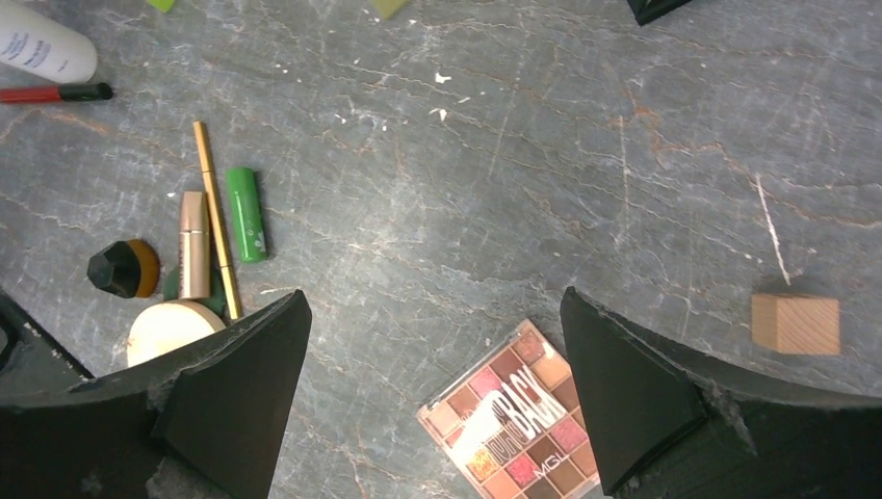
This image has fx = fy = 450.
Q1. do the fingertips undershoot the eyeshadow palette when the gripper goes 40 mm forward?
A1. No.

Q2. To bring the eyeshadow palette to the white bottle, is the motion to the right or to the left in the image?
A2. Left.

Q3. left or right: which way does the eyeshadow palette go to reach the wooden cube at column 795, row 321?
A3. Right.

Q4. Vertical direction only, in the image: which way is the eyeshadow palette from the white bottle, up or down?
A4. Down.

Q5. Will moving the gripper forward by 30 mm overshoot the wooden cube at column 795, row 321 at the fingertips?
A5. No.

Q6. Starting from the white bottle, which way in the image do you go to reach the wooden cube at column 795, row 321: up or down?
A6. Down.

